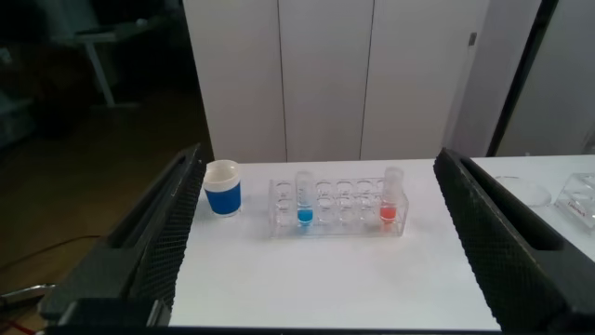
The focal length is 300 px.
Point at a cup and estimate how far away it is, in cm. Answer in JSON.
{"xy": [221, 175], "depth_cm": 58.6}
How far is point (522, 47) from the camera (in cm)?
117.6
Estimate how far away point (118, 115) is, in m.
3.020
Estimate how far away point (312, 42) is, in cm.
133.8
